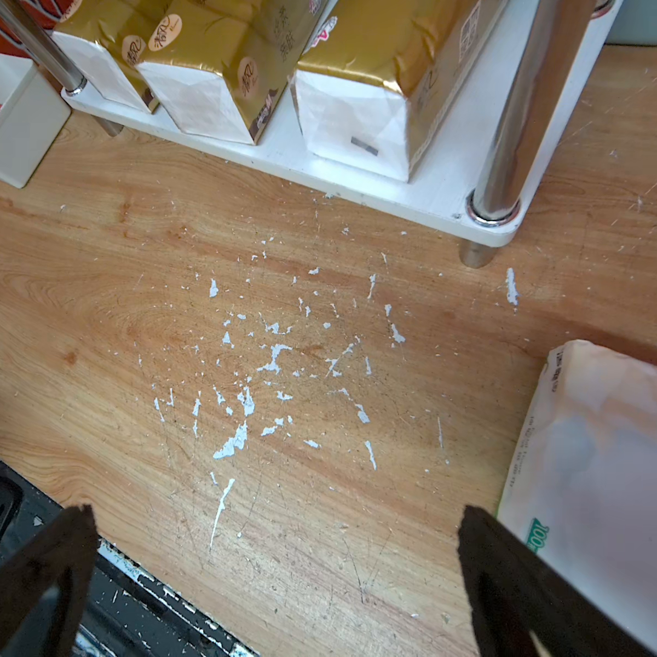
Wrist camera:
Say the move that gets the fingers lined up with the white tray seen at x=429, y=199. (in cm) right: 9.9 cm, then up: 4.5 cm
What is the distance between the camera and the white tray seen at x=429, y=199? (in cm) about 25.2 cm
